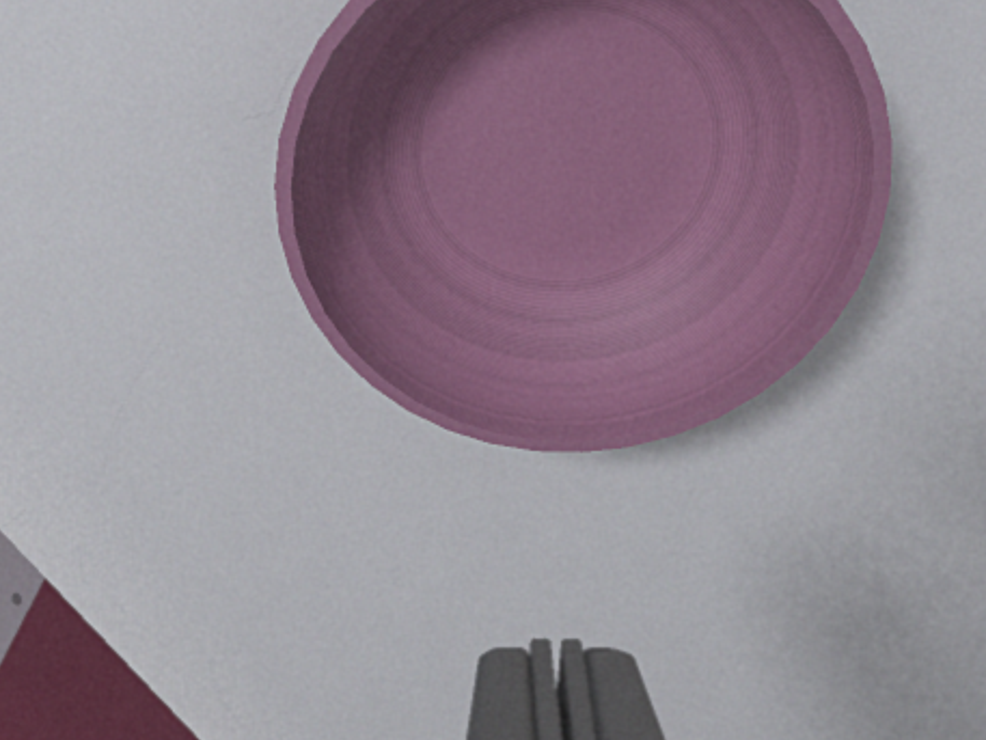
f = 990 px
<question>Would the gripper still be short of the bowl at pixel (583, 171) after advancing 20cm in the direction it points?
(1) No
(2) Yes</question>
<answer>1</answer>
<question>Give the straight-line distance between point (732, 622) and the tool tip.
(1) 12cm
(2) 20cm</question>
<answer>2</answer>
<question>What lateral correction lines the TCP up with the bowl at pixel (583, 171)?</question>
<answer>2cm to the right</answer>
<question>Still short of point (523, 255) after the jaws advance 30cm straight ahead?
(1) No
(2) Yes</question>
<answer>1</answer>
